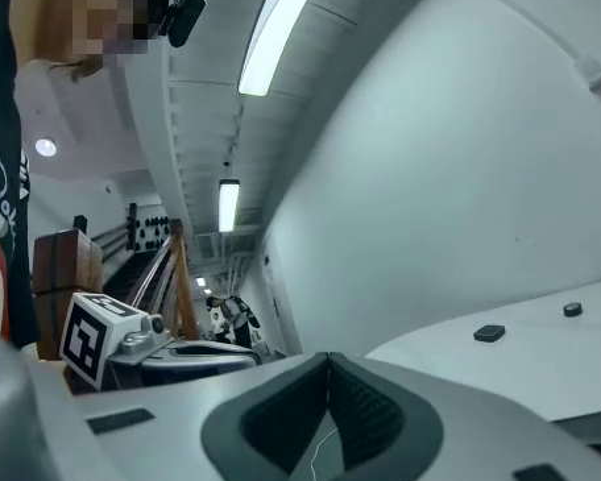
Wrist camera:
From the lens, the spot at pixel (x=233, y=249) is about 412.8 cm away.
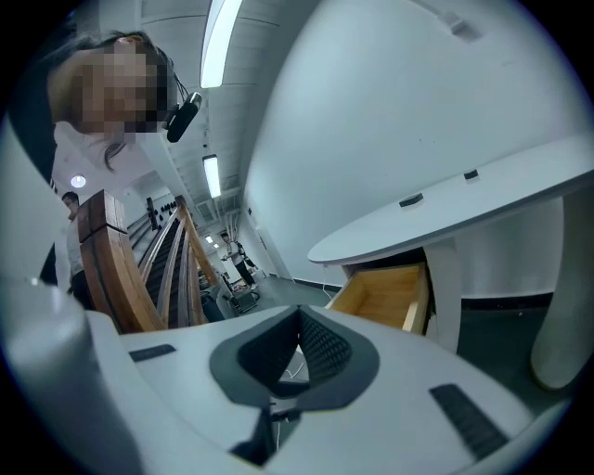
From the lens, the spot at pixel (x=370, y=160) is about 72.4 cm away.
